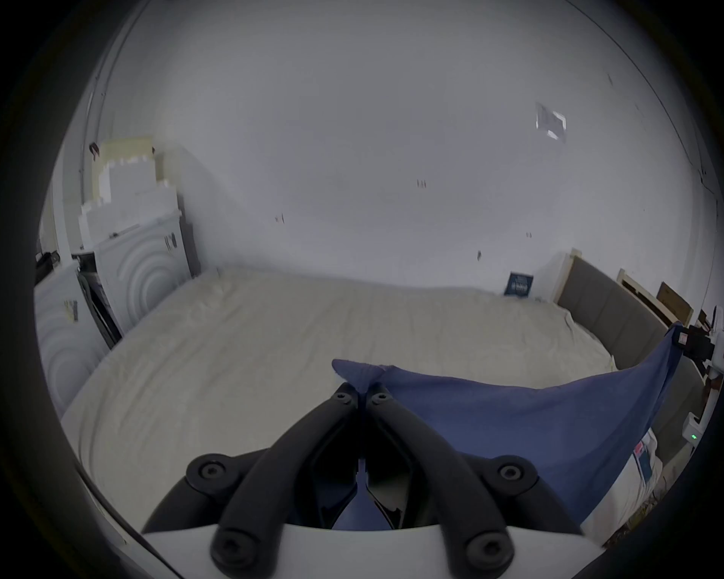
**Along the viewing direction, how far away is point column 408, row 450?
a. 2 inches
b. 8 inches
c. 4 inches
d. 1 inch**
a

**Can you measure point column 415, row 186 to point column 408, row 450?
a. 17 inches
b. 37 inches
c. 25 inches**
b

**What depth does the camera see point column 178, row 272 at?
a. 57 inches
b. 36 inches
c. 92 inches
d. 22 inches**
b

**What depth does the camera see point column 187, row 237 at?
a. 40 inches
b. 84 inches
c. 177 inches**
a

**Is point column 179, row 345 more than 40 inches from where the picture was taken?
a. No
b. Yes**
a

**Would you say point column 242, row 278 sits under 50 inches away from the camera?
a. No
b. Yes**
b

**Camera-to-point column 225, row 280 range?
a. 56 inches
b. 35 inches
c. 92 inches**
b

